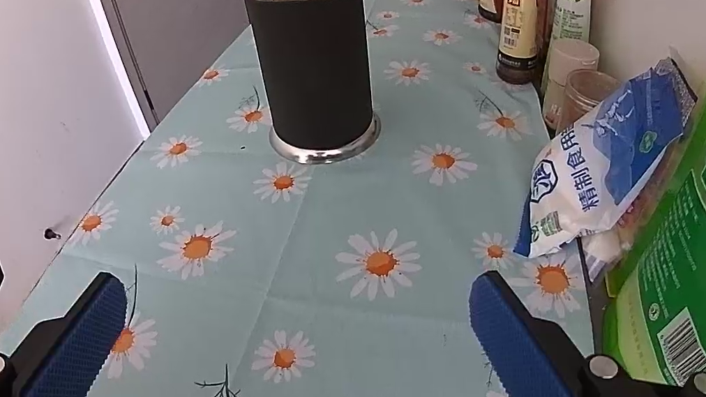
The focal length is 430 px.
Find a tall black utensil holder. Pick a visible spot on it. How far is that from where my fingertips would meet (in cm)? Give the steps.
Where the fingertips would meet: at (299, 277), depth ≈ 12.9 cm
Tall black utensil holder: at (313, 56), depth ≈ 36.4 cm
Forward = object depth − fingertip depth = 36.4 − 12.9 = 23.5 cm
Right of the fingertips ≈ 1.4 cm
Down from the fingertips ≈ -12.5 cm
Distance = √(forward² + right² + down²) = √(23.5² + 1.4² + (-12.5)²) = 26.7 cm
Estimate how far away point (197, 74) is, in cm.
177.0
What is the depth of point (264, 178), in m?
0.419
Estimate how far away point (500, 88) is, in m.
0.475
